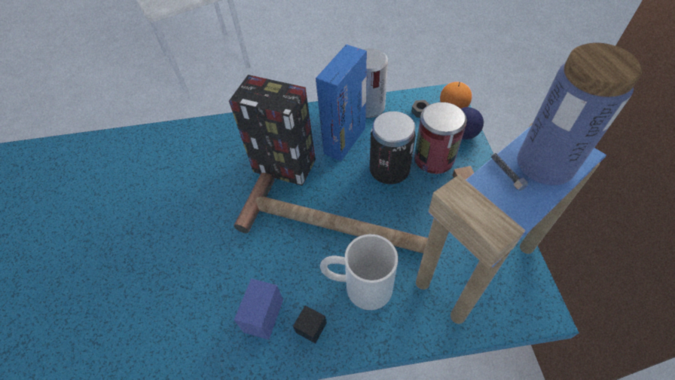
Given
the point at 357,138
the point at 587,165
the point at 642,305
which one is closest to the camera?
the point at 587,165

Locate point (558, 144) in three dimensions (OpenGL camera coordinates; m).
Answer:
(0.215, 0.044, -0.400)

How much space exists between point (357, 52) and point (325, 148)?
0.183 m

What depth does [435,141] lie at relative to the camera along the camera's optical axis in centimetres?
67.0

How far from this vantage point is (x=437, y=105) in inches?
26.96

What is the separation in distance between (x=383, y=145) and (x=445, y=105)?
0.432 feet

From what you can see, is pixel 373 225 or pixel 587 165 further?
pixel 373 225

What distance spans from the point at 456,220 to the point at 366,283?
0.171 metres

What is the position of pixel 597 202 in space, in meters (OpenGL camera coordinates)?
(0.632, -0.030, -0.998)

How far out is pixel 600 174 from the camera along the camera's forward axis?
3.204 feet

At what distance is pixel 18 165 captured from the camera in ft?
2.612

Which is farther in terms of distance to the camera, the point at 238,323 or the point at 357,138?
the point at 357,138

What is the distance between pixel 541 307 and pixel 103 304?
0.652 meters

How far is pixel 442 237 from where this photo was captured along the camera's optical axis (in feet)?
1.596

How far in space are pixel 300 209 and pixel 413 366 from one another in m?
1.005

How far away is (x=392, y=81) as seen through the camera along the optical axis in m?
2.280

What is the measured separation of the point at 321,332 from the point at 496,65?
7.082 feet

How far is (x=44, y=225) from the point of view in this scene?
71.3cm

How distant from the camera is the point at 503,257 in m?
0.412

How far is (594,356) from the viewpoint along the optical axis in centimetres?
109.7

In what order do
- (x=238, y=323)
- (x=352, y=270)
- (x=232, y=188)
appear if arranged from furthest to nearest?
(x=232, y=188) → (x=352, y=270) → (x=238, y=323)

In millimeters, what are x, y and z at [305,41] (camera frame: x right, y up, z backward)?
(-197, 914, -2527)

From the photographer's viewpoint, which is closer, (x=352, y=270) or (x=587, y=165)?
(x=587, y=165)
